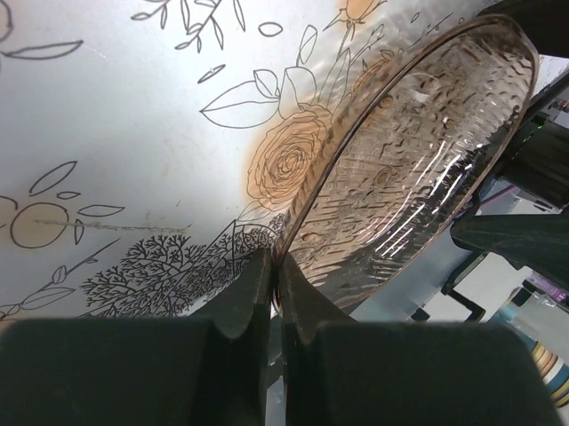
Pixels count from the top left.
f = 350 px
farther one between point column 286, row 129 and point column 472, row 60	point column 472, row 60
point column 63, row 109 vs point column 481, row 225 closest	point column 63, row 109
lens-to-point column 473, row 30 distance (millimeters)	142
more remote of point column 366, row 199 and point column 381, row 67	point column 366, row 199
